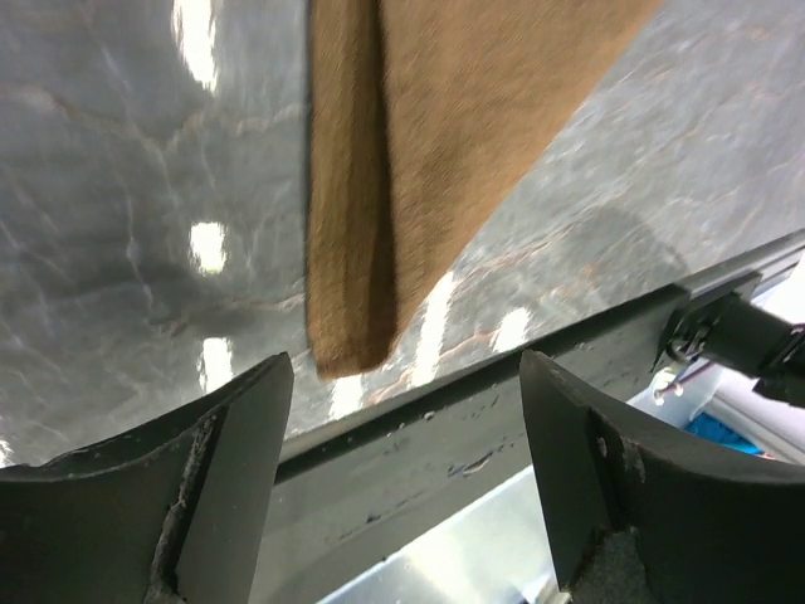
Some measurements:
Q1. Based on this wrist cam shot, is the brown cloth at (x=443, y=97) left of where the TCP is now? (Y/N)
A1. N

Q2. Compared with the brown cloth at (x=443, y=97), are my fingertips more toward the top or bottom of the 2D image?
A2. bottom

